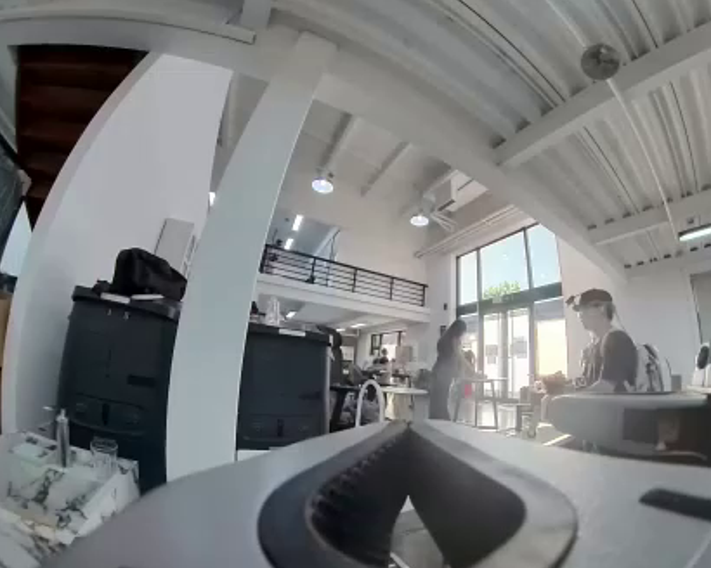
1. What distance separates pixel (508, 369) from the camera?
5.18 m
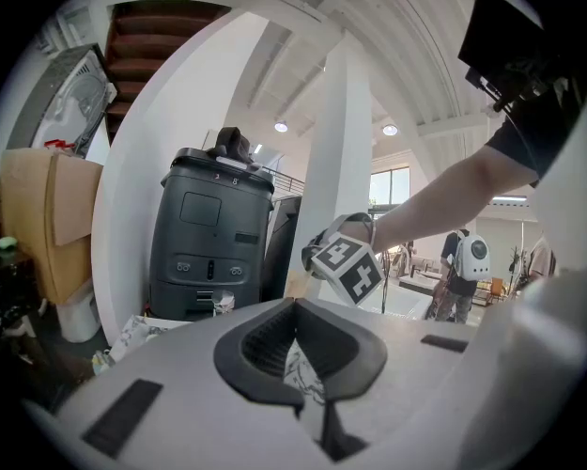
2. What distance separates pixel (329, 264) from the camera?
0.18 m
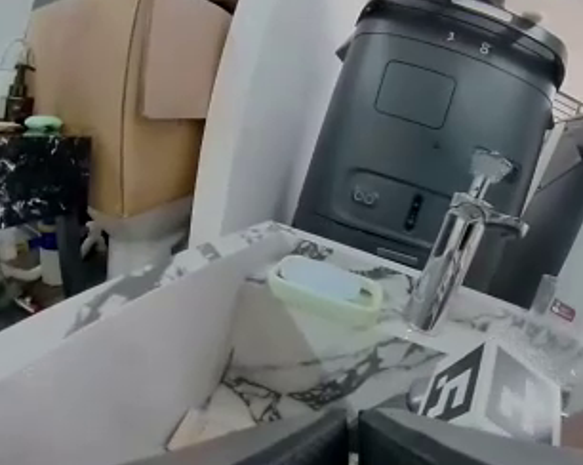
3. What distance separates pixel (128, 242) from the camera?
0.92 m
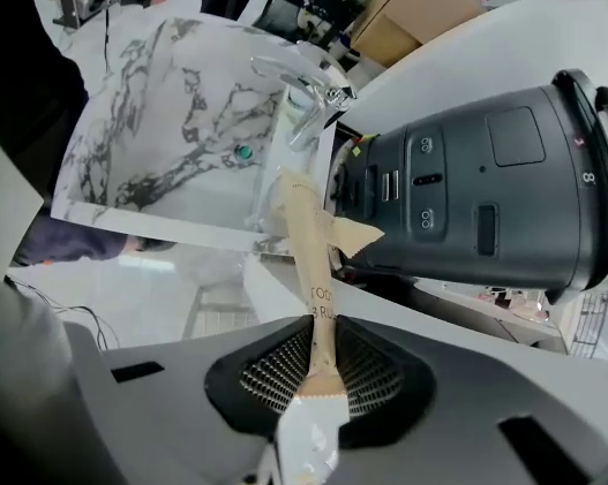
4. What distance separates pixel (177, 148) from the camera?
0.33 m
